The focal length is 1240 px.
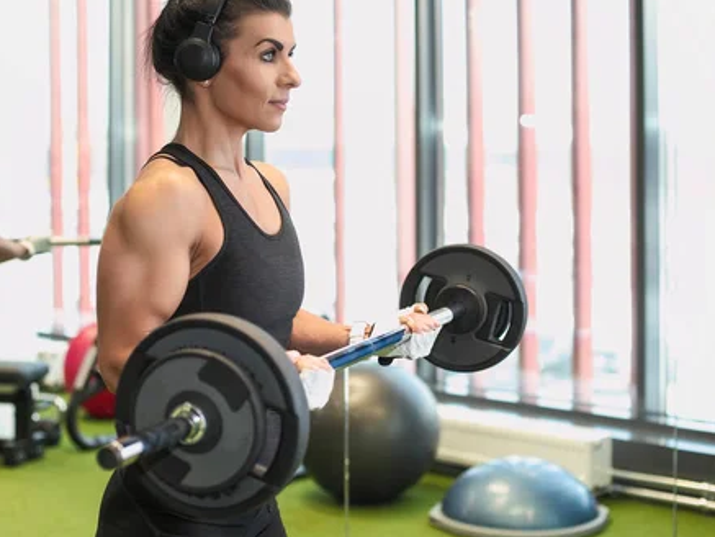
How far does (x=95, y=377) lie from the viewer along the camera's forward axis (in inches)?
158

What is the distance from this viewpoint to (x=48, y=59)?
2.74 metres

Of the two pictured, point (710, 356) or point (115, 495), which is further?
point (710, 356)

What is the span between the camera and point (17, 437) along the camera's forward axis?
291 centimetres

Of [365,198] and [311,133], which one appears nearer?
[311,133]

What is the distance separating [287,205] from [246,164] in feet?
0.34

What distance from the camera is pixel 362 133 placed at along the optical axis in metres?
4.38

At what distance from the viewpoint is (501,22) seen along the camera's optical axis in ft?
15.2

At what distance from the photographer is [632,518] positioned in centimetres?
372

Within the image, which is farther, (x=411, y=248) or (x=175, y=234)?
(x=411, y=248)

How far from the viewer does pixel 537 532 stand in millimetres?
3765

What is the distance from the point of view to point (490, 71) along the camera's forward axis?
4631mm

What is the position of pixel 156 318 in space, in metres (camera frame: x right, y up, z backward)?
(-0.26, -0.06, -1.61)

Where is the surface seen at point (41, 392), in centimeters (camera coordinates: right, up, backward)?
(-79, -31, -311)

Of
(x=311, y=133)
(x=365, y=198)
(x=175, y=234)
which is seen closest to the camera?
(x=175, y=234)

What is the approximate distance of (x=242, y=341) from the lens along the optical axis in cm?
135

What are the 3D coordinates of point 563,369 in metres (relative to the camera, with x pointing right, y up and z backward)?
(0.75, -0.37, -4.54)

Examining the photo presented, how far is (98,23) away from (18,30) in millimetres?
265

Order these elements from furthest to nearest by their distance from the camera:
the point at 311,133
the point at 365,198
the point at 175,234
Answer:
the point at 365,198 → the point at 311,133 → the point at 175,234

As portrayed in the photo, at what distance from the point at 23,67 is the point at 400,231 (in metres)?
2.00

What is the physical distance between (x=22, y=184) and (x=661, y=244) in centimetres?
238

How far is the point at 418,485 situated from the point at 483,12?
178cm

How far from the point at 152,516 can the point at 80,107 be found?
1.52m
